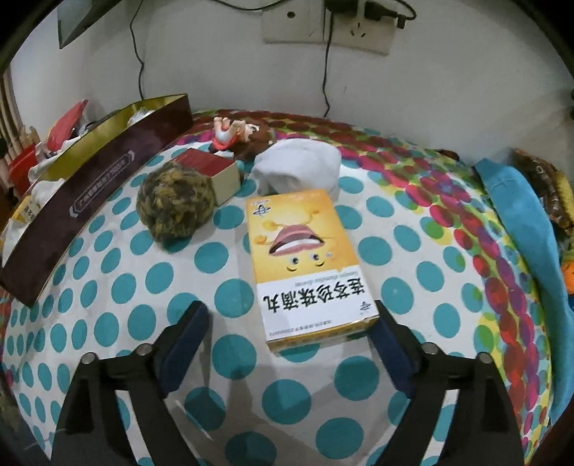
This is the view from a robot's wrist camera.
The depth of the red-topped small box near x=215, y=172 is fifteen centimetres.
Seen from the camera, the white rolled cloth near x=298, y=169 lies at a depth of fourteen centimetres.
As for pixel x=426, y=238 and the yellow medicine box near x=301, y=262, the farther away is pixel x=426, y=238.
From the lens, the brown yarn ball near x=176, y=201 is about twelve centimetres away.
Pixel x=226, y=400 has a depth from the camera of nine centimetres.
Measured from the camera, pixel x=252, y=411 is nine centimetres away.
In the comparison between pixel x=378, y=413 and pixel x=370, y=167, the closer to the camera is pixel x=378, y=413.
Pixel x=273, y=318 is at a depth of nine centimetres.
